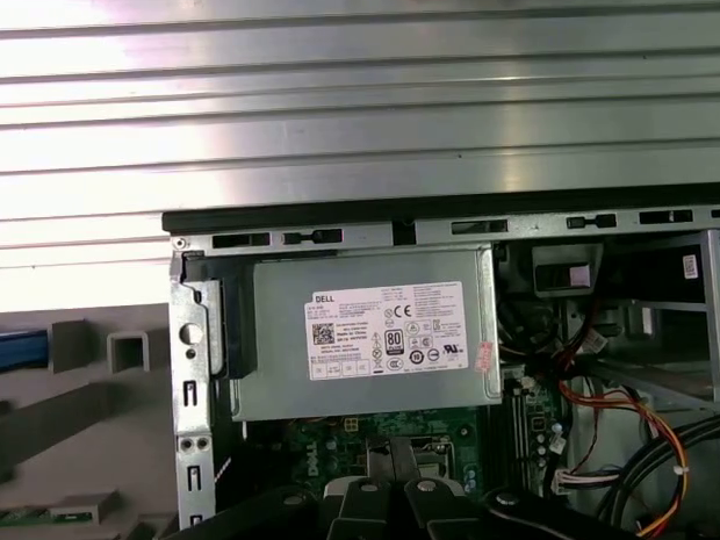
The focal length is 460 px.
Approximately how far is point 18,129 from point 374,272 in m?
0.354

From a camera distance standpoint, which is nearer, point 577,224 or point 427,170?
point 577,224

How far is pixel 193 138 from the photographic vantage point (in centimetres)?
38.4

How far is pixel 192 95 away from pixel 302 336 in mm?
267

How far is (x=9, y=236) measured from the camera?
1.242 feet

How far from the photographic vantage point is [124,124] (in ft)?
1.257

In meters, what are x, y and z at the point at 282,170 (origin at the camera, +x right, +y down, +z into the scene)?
(-0.064, -0.083, 0.384)

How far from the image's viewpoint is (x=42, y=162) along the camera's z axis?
0.381 meters

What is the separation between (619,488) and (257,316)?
265mm

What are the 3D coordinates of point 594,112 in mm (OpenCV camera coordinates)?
(201, -136, 391)

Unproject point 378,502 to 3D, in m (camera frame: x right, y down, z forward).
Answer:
(0.004, 0.052, 0.101)

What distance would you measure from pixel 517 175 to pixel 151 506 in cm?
40.4

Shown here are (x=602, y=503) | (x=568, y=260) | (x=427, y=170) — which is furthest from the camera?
(x=427, y=170)

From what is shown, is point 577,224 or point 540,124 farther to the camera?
point 540,124

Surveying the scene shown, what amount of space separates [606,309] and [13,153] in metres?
0.505

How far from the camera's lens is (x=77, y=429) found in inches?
12.96

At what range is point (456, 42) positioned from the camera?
391 mm

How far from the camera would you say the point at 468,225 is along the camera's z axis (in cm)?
21.7

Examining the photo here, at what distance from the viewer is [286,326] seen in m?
0.221

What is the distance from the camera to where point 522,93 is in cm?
39.1

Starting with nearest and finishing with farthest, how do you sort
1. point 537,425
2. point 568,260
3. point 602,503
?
1. point 568,260
2. point 602,503
3. point 537,425

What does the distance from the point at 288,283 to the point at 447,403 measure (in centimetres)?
9.6

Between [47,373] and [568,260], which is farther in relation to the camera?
[47,373]
